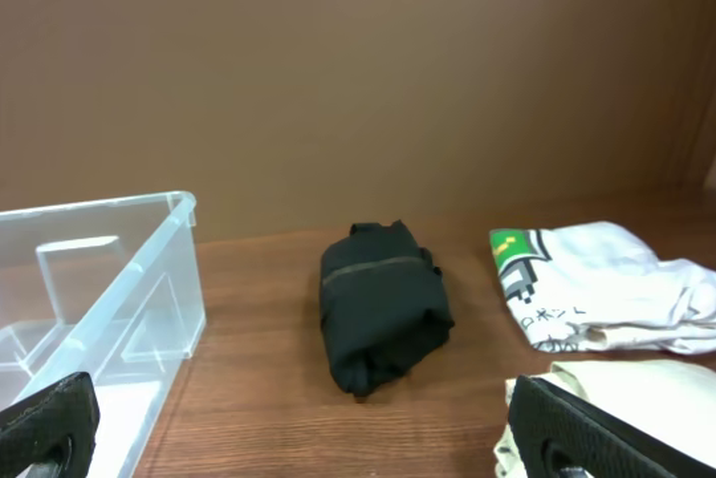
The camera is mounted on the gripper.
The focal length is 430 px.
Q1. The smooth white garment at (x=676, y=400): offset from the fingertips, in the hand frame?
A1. Move the gripper 7.5 inches right, 3.9 inches down and 3.9 inches forward.

